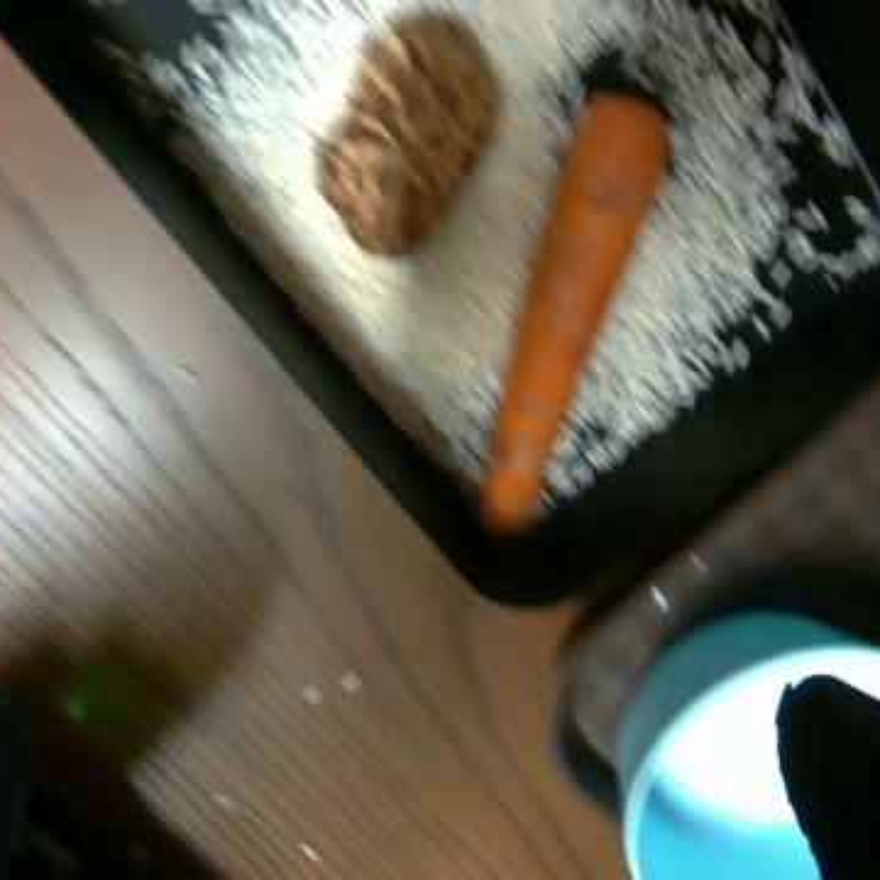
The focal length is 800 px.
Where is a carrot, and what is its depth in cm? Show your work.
Position in the image: (614, 160)
Opposite edges: (481, 511), (639, 98)
Apparent size = √((639 - 481)² + (511 - 98)²) = 442 px
Real size ≈ 12.7 cm
Depth = focal length · real size / apparent size = 800 · 12.7 / 442 = 23.0 cm
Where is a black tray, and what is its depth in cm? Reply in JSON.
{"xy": [876, 45], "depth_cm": 21.2}
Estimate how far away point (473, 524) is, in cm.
26.1
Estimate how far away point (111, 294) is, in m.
0.239
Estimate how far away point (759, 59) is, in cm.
23.3
